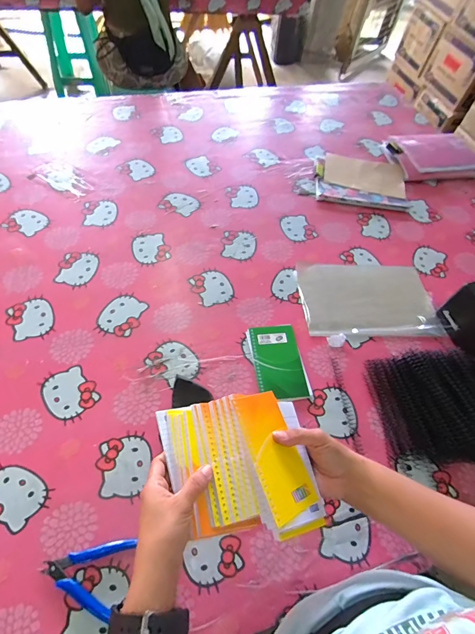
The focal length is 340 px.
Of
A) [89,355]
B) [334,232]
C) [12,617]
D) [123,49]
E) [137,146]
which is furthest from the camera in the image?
[123,49]

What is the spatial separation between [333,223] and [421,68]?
215.8 cm

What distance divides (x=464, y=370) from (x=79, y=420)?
0.60 meters

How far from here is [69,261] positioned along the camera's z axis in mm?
637

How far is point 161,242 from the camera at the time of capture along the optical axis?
0.68 metres

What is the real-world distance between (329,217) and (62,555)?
0.77 m

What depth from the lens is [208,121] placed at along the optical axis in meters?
0.94

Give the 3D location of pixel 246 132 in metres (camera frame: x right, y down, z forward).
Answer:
(0.024, -0.505, 0.930)

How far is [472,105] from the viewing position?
191.6 cm

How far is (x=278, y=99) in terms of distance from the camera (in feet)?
3.38

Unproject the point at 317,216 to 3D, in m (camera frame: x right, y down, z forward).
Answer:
(0.177, -0.225, 0.767)

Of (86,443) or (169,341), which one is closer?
(86,443)

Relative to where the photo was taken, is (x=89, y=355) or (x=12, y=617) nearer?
(x=12, y=617)

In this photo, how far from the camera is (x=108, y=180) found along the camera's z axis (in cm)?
76.9

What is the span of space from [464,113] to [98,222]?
2.24 metres

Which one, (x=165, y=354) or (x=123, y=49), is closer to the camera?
(x=165, y=354)

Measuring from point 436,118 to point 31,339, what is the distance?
2594 mm

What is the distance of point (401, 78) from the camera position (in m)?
2.29

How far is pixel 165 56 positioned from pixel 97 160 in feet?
2.85

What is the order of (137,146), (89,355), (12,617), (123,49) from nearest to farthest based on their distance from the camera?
(12,617)
(89,355)
(137,146)
(123,49)

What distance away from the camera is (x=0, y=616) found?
1.225 feet

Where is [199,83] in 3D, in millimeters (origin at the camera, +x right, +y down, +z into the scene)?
(-218, -1306, 1887)

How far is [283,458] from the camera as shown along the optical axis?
0.39 metres
